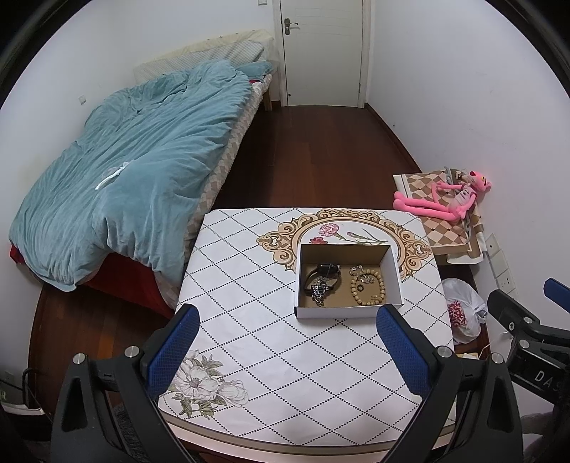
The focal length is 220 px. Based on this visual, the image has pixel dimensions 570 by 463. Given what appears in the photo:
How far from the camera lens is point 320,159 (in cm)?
146.5

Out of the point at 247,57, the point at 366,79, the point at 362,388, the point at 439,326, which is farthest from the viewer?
the point at 366,79

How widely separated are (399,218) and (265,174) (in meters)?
1.046

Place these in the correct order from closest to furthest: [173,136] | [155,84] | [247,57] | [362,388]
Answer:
[362,388], [173,136], [155,84], [247,57]

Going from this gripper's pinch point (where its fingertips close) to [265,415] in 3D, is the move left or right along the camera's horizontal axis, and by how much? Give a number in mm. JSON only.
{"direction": "left", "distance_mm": 36}

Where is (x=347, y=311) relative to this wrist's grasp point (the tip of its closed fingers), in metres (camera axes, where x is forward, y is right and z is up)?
(0.209, 0.100, -0.079)

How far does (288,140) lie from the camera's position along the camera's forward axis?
64.83 inches

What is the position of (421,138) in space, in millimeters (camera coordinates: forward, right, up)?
(1148, 910, 700)

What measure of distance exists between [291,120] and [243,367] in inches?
82.77

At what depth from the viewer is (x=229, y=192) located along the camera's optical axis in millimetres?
1303

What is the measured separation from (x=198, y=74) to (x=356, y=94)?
167.5cm

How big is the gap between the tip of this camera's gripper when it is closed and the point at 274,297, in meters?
0.299

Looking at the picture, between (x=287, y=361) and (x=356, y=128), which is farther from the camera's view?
(x=356, y=128)

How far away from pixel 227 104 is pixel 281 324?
2.919ft

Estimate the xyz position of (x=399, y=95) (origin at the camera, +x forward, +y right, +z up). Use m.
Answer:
(1.289, 0.902, 1.174)

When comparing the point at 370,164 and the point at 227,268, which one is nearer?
the point at 227,268

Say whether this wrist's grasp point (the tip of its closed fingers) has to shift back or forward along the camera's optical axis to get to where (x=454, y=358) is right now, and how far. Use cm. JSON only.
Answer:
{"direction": "back", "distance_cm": 7.5}

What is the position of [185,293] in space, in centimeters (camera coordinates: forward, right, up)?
(42.9, -21.9, -11.1)

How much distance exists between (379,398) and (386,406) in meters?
0.022

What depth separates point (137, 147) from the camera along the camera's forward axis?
2.186 ft

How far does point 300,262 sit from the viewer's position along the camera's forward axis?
1.280 feet

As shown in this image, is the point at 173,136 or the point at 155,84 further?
the point at 155,84

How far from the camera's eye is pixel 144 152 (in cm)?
60.9

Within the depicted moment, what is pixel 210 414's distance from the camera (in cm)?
28.3

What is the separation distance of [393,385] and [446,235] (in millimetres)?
717

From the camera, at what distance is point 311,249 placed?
1.356ft

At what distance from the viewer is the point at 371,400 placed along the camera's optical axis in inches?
11.35
